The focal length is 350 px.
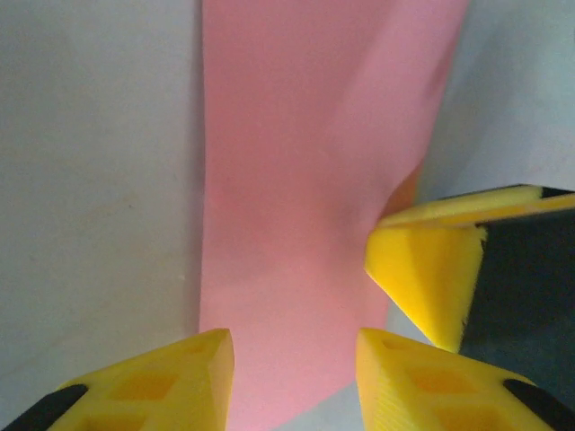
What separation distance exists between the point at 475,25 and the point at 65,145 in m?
0.153

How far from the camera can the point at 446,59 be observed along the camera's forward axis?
13.6 cm

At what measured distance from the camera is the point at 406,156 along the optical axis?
0.458ft

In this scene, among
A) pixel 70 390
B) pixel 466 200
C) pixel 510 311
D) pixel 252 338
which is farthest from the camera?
pixel 466 200

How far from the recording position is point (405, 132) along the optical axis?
134mm

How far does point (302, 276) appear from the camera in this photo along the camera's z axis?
122mm

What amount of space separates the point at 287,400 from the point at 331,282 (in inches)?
2.07

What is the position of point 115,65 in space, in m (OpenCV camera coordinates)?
(-0.033, -0.029, 0.068)

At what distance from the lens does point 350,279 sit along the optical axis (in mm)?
142

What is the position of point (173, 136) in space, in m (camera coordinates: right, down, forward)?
(-0.026, -0.018, 0.079)

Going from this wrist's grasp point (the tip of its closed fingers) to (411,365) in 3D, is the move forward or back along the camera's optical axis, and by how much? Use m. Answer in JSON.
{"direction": "back", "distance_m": 0.023}

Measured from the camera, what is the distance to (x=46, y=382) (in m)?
0.079

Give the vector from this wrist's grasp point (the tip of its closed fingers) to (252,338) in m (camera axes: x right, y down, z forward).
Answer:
(-0.013, 0.006, 0.023)

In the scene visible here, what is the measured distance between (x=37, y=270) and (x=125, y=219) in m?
0.019

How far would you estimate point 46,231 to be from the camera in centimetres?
6.9

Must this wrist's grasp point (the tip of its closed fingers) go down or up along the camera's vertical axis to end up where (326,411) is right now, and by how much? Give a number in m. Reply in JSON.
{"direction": "down", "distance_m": 0.058}

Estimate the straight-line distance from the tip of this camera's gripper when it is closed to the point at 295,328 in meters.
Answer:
0.036

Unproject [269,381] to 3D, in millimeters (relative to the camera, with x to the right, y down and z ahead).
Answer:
(-7, 61, 130)

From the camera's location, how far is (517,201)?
12.7cm

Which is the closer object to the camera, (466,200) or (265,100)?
(265,100)

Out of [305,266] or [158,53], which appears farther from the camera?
[305,266]

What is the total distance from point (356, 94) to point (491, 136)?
0.113 metres

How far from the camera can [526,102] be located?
0.651 feet

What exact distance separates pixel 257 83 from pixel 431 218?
7.3cm

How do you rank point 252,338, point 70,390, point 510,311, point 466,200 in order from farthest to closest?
point 466,200
point 252,338
point 510,311
point 70,390

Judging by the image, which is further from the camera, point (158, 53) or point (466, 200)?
point (466, 200)

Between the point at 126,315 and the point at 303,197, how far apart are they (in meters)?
0.059
